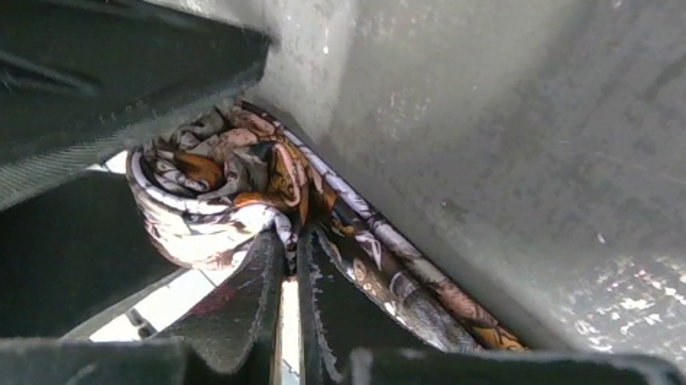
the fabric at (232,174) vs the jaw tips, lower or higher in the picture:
higher
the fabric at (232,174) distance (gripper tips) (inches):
1.0
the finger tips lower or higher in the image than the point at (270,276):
higher
